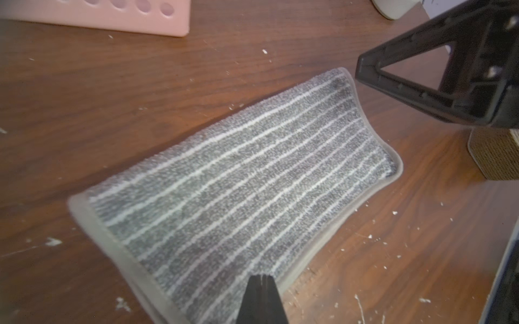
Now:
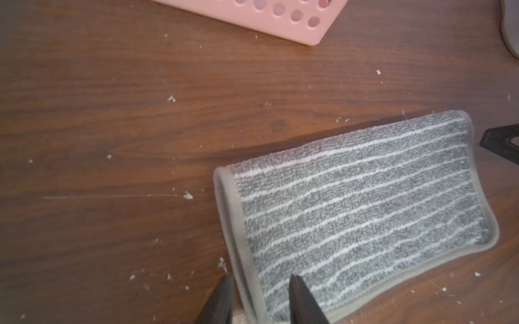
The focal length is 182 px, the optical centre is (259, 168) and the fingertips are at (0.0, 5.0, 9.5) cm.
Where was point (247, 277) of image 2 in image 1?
[153, 301]
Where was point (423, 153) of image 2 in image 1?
[319, 113]
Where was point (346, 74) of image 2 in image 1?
[230, 59]
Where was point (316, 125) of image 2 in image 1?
[207, 118]
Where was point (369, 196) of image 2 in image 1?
[275, 168]
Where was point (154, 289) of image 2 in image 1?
out of view
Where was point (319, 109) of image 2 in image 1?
[207, 101]
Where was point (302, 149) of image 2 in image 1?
[183, 144]
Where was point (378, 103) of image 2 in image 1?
[271, 82]
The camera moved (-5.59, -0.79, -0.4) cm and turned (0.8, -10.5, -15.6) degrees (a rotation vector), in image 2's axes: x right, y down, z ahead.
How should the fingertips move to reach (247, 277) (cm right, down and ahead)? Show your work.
Match in image 1: (153, 301)
Lens distortion: small
Corrected for the turn = (153, 301) rotated by (-0.8, 10.5, 15.6) degrees = (165, 265)
Shift in x = 165 - 247 = -82 px
Pixels from centre = 165 - 259 = -94 px
Depth = (focal length * move right - pixels from centre * move ahead) / shift = (182 * (-5.59) - (-94) * (-0.4)) / (-82) = (-1017.38 - 37.6) / (-82) = -1054.98 / (-82) = 12.9 cm
Right of the camera ≈ -0.8 cm
Down from the camera ≈ 7.2 cm
From the fingertips = (right, down, depth) - fingertips = (-0.8, 7.2, 12.9) - (0.0, 5.0, 9.5) = (-0.8, 2.2, 3.4) cm
If I closed now, would that point be between the fingertips? no
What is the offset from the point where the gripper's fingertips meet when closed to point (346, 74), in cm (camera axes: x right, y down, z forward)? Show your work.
Match in image 1: (230, 59)
Lens distortion: small
Corrected for the turn = (230, 59) rotated by (-0.8, 10.5, 15.6) degrees = (293, 63)
Shift in x = 293 - 346 = -53 px
Pixels from centre = 293 - 259 = 34 px
Depth = (focal length * move right - pixels from centre * move ahead) / shift = (182 * (-5.59) - 34 * (-0.4)) / (-53) = (-1017.38 - (-13.6)) / (-53) = -1003.78 / (-53) = 18.9 cm
Right of the camera ≈ 9.1 cm
Down from the camera ≈ -9.2 cm
From the fingertips = (right, down, depth) - fingertips = (9.1, -9.2, 18.9) - (0.0, 5.0, 9.5) = (9.1, -14.2, 9.4) cm
If I closed now, would that point be between the fingertips? no
